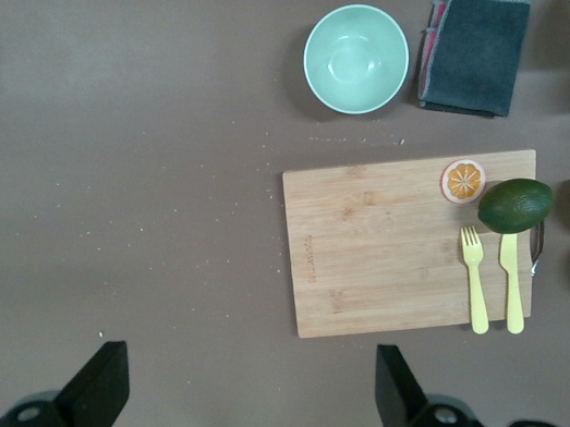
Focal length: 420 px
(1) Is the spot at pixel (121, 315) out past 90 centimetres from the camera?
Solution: no
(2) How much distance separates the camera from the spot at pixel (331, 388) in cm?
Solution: approximately 63.6 centimetres
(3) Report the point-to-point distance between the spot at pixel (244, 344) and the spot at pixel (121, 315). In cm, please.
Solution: approximately 18.3 centimetres
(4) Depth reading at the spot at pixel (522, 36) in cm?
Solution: approximately 50.3 centimetres
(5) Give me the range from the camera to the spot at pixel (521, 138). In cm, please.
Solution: approximately 54.6 centimetres
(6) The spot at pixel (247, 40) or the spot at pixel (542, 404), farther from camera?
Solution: the spot at pixel (542, 404)
